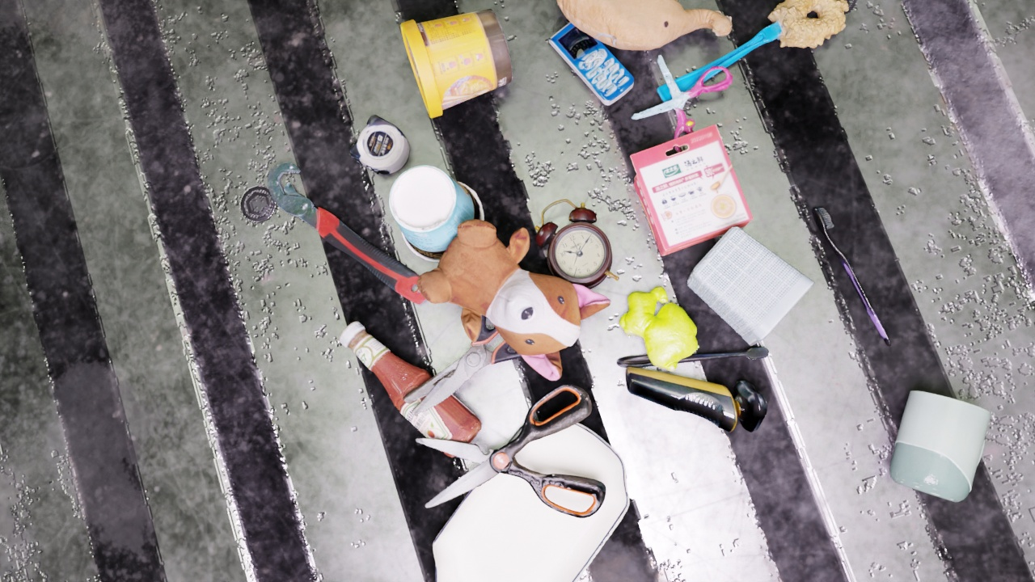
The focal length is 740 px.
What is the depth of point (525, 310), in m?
0.791
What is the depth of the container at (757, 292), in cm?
87.4
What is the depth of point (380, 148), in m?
0.946
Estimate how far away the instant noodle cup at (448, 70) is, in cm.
92.9
